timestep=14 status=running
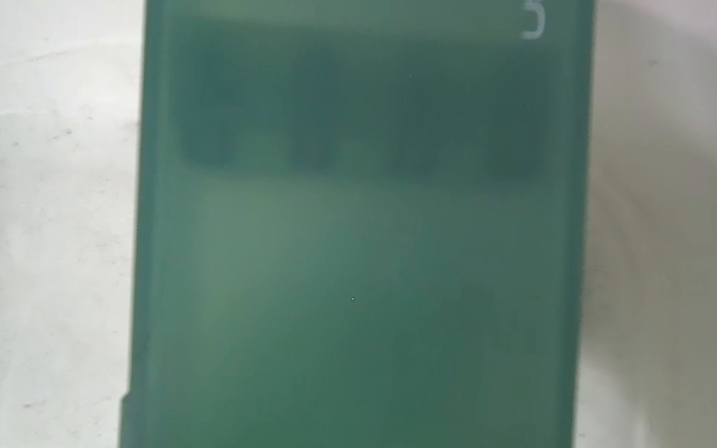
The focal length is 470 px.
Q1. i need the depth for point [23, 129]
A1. 8.2 inches

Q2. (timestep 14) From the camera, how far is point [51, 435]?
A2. 7.4 inches

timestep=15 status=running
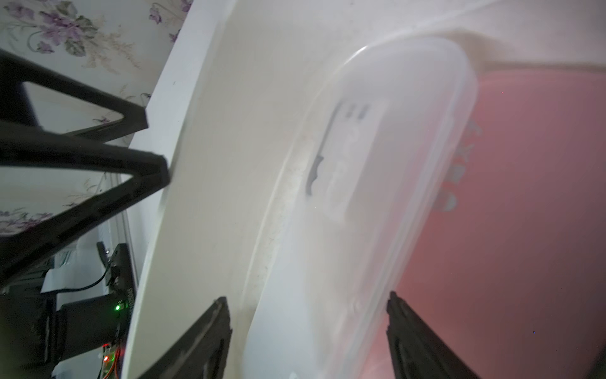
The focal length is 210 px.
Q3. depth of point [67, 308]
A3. 10.5 inches

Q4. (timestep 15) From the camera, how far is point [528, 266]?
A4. 3.3 inches

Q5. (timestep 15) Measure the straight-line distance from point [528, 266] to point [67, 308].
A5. 17.4 inches

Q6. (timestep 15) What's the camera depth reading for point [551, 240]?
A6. 3.2 inches

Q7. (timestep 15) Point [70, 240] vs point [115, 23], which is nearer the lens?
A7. point [70, 240]

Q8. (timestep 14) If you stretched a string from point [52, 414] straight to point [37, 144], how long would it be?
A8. 4.4 inches

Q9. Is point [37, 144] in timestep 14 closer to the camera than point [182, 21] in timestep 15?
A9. yes

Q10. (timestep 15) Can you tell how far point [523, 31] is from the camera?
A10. 3.4 inches

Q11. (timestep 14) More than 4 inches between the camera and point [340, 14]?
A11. no

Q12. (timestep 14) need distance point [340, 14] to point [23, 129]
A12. 7.9 inches

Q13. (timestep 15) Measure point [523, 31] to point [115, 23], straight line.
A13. 20.9 inches

